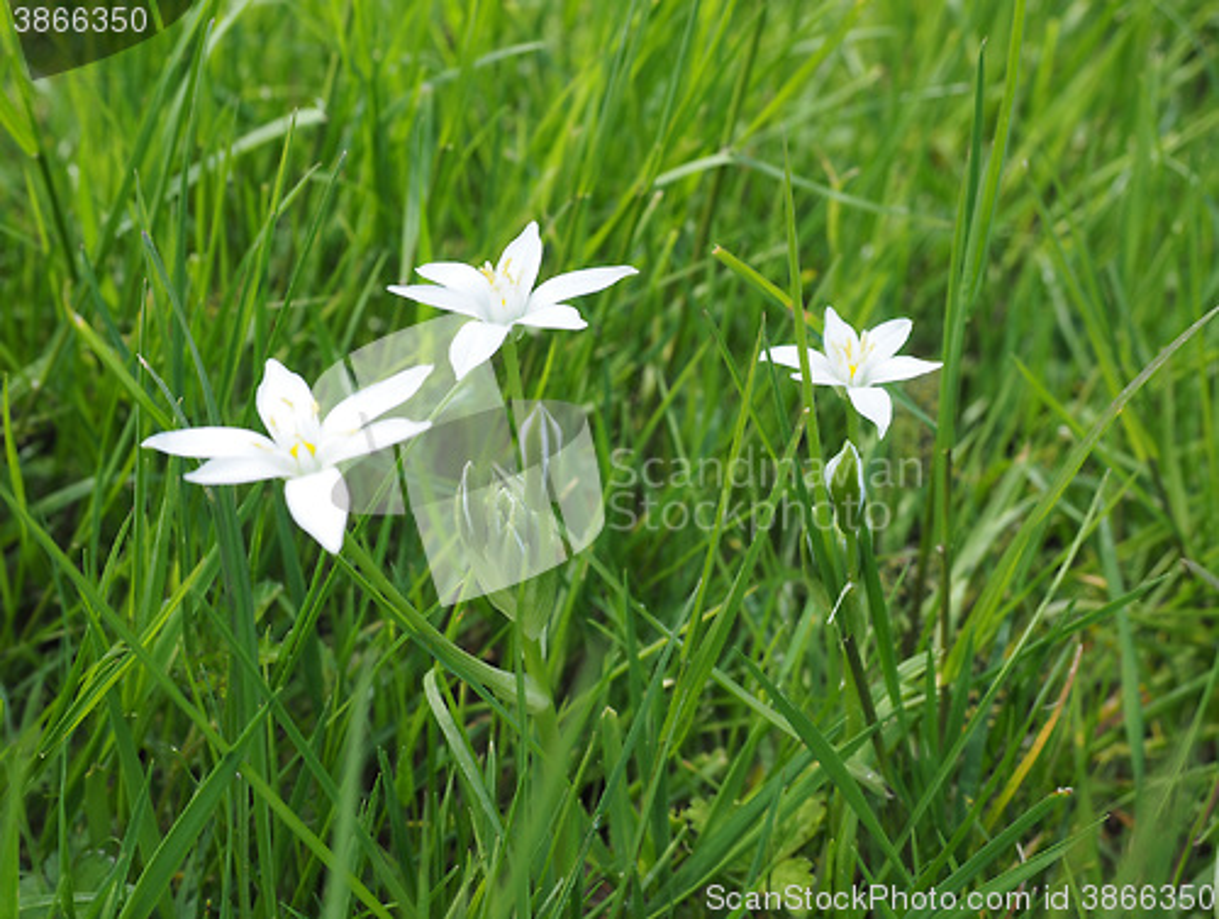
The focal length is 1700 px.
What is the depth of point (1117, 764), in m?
0.327
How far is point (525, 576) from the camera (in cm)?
24.0
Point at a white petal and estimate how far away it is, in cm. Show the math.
Pixel: (210, 442)
Opposite edges: (140, 444), (274, 442)
Size in pixels = √((274 - 140)² + (444 - 442)²) = 134 px
Real size ≈ 1.7 cm
Depth = focal length · real size / size in pixels = 1700 · 1.7 / 134 = 21.6 cm
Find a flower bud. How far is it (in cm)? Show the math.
Pixel: (847, 488)
Opposite edges: (847, 442), (849, 530)
Size in pixels = √((849 - 847)² + (530 - 442)²) = 88 px
Real size ≈ 1.3 cm
Depth = focal length · real size / size in pixels = 1700 · 1.3 / 88 = 25.1 cm
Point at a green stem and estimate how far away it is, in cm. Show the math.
Pixel: (854, 647)
Opposite edges: (847, 532), (886, 773)
Size in pixels = √((886 - 847)² + (773 - 532)²) = 244 px
Real size ≈ 3.8 cm
Depth = focal length · real size / size in pixels = 1700 · 3.8 / 244 = 26.5 cm
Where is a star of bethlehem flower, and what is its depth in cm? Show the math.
Pixel: (301, 444)
Opposite edges: (142, 444), (430, 422)
Size in pixels = √((430 - 142)² + (444 - 422)²) = 289 px
Real size ≈ 3.8 cm
Depth = focal length · real size / size in pixels = 1700 · 3.8 / 289 = 22.4 cm
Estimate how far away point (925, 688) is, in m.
0.284
